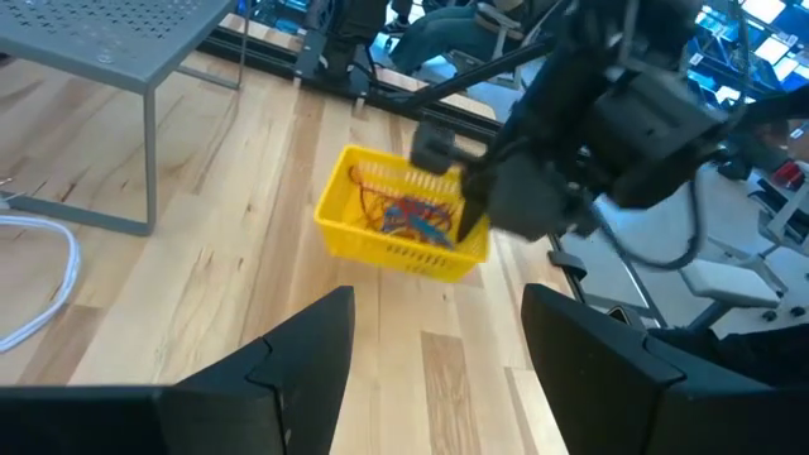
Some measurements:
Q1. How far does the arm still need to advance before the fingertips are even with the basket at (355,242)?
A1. 257 millimeters

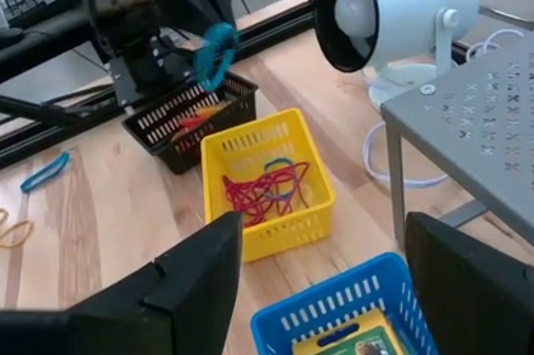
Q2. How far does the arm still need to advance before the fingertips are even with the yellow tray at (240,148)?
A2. 346 millimeters

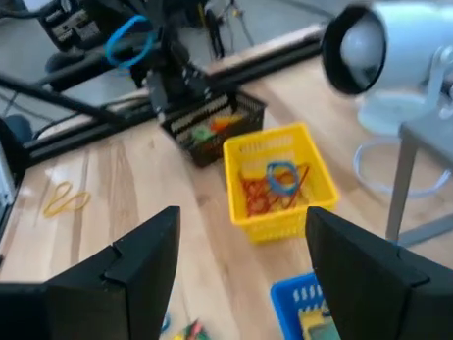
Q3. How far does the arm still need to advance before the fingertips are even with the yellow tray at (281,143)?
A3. 336 millimeters

